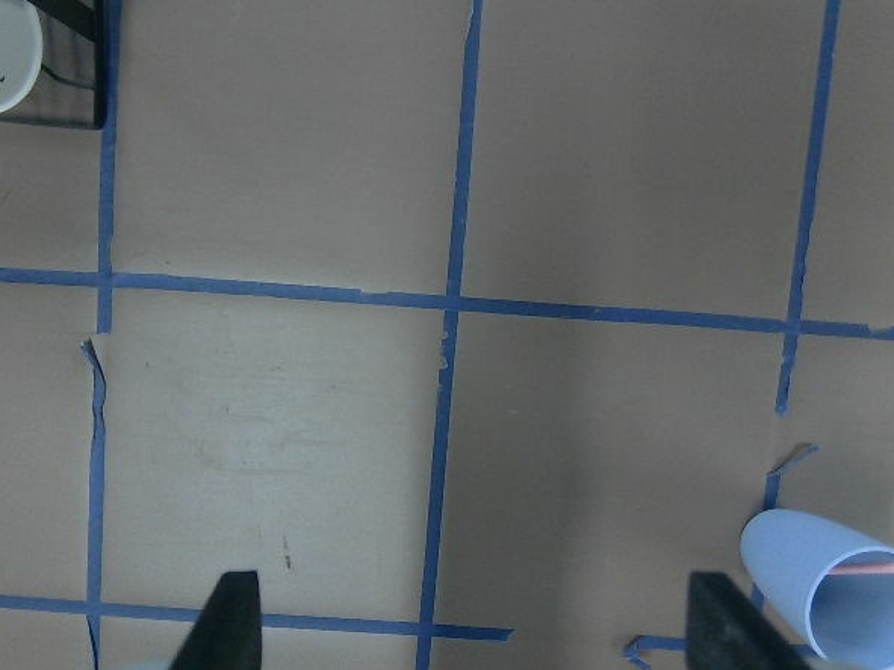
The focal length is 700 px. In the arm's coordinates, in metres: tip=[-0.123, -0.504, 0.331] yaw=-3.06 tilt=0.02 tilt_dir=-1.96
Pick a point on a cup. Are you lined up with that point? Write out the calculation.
Cup: at (820, 575)
Going straight down, the gripper lands at: (427, 377)
Gap right in the image ~ 0.225 m
Gap up in the image ~ -0.104 m
Image right, in the arm's axes = (cos(yaw), sin(yaw)) = (cos(-3.06), sin(-3.06)) = (-0.997, -0.082)
Image up, in the arm's axes = (-sin(yaw), cos(yaw)) = (0.082, -0.997)
Move = gap right * image right + gap up * image up = 0.225 * (-0.997, -0.082) + (-0.104) * (0.082, -0.997) = (-0.233, 0.085) m
New position = tip + move = (-0.123, -0.504) + (-0.233, 0.085) = (-0.356, -0.419) m
Distance to move = sqrt((-0.233)**2 + 0.085**2) = 0.248 m
Lined up (within 0.02 m)? 0.248 >= 0.02, so no
